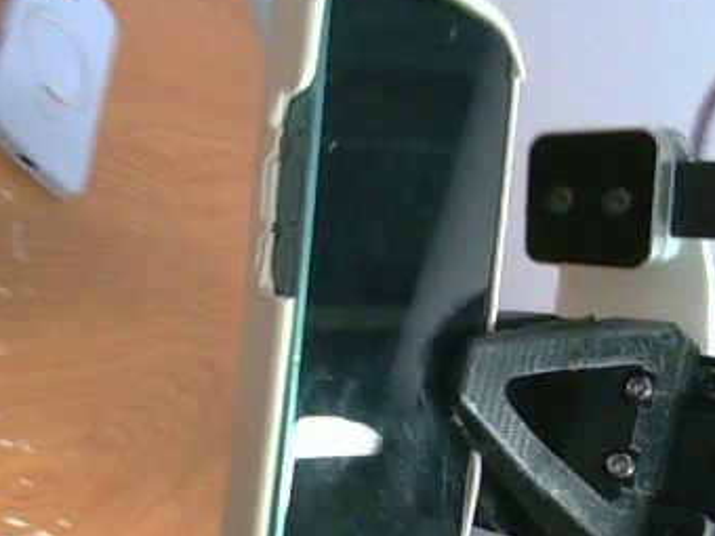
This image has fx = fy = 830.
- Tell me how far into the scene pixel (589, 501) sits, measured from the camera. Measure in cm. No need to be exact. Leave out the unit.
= 21
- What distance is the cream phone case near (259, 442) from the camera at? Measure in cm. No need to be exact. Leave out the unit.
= 15
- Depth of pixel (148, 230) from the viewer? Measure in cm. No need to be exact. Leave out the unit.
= 51
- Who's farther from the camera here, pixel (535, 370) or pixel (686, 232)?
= pixel (686, 232)
